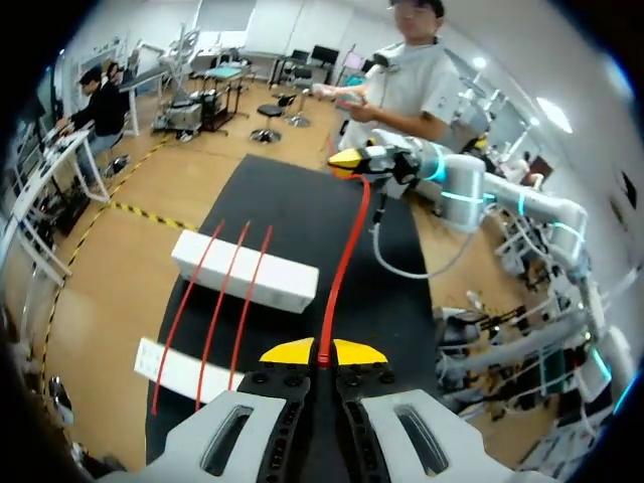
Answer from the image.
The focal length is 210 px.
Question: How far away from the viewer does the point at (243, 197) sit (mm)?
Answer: Maybe 579 millimetres.

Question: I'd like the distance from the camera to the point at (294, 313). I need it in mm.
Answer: Around 453 millimetres.

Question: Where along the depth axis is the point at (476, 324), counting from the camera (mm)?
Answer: Estimated at 1197 millimetres.

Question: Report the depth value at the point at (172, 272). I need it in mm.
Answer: Close to 1073 millimetres.

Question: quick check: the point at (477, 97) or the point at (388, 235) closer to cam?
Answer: Closer: the point at (388, 235)

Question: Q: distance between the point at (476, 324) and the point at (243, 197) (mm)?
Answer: I get 1621 millimetres.

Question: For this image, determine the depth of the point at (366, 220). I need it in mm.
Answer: 694 millimetres.

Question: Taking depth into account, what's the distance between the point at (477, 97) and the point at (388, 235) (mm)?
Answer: I get 2547 millimetres.

